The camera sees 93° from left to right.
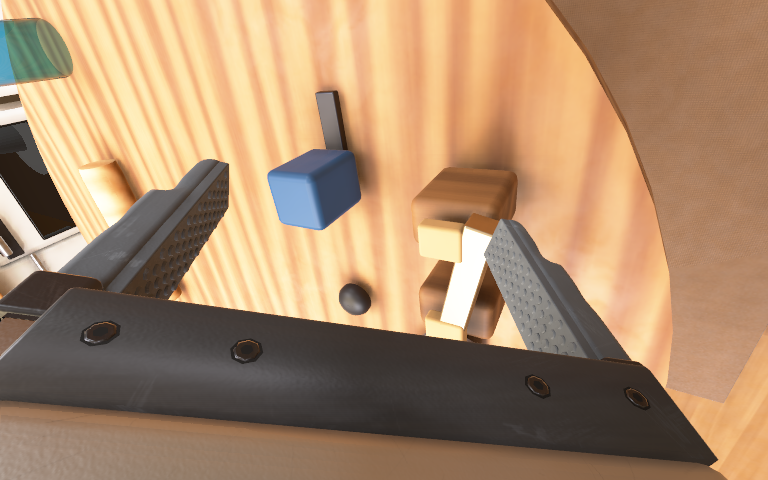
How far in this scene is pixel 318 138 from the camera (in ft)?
1.358

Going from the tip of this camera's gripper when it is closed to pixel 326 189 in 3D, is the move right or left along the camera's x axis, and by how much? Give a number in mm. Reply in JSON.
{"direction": "left", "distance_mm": 49}

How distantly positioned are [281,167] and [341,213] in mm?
74

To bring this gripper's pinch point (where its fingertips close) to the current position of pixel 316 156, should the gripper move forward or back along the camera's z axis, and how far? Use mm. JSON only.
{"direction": "forward", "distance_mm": 224}

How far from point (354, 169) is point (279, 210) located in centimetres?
8.8

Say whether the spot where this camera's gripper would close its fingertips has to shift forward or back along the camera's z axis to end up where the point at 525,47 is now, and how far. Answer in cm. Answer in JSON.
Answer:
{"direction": "forward", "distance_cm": 12.3}

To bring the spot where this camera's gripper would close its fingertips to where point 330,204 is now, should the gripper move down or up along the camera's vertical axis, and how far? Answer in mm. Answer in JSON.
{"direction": "up", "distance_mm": 24}

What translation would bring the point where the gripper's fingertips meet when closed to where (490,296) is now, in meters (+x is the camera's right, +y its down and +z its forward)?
(0.098, 0.060, 0.160)

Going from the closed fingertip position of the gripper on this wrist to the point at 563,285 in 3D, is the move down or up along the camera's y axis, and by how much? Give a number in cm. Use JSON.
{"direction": "down", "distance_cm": 2.6}

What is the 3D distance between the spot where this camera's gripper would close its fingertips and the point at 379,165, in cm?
25.0

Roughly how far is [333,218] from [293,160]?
73 millimetres

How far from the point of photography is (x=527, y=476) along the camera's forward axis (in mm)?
50

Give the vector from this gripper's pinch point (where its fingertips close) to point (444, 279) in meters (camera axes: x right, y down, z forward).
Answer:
(0.063, 0.048, 0.187)

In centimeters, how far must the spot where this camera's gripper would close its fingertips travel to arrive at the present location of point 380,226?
28.4

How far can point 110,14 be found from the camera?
0.476m

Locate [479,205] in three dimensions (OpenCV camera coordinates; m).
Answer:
(0.069, -0.025, 0.264)

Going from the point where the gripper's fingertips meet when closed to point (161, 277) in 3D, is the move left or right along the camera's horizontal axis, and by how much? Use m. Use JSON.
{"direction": "left", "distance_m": 0.051}

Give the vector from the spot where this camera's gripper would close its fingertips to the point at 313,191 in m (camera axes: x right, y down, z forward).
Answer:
(-0.058, -0.033, 0.184)

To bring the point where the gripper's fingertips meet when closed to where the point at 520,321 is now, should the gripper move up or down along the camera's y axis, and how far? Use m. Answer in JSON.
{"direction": "down", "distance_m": 0.040}

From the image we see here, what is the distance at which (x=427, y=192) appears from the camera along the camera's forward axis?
0.293 m
